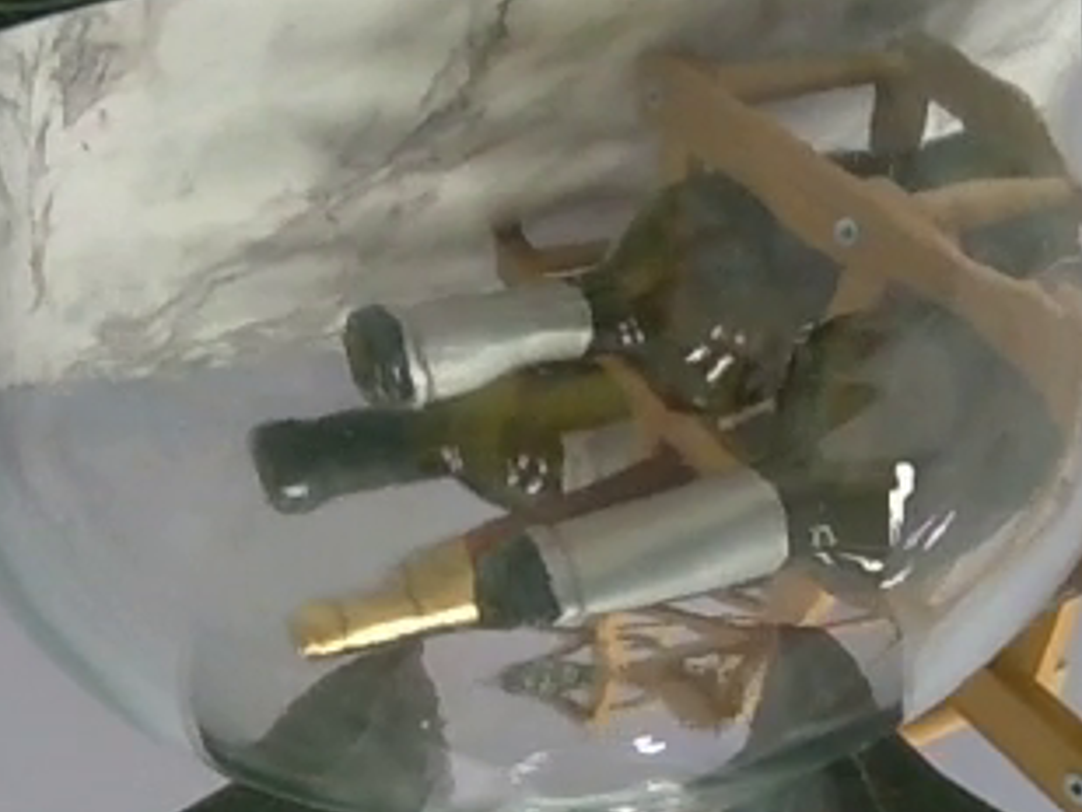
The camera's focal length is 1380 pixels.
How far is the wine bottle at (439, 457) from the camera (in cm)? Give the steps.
Actual size ≈ 2.4 cm
Opposite edges: (269, 491), (633, 419)
Size in the image = √((633 - 269)² + (491 - 419)²) = 371 px
Distance from the camera = focal length × actual size / size in the image = 1380 × 2.4 / 371 = 8.9 cm
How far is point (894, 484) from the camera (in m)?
0.093
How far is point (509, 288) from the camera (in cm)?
8.7
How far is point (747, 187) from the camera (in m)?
0.087
